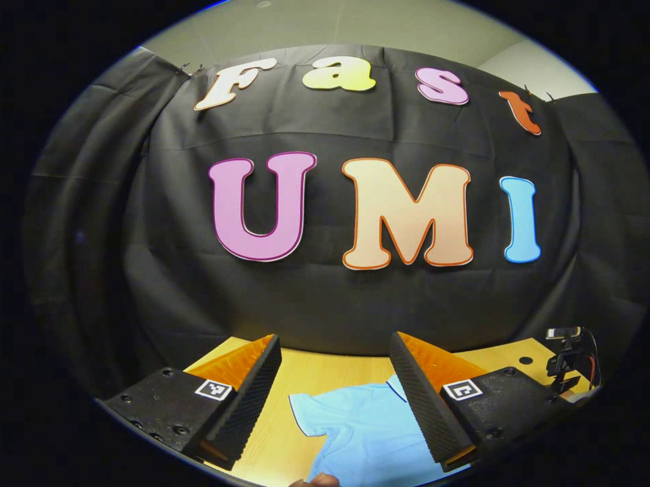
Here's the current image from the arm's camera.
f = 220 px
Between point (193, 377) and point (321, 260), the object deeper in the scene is point (321, 260).
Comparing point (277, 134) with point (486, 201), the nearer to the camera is point (486, 201).
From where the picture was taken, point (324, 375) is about 45.6 centimeters away.
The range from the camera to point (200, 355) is 59.0 centimeters.
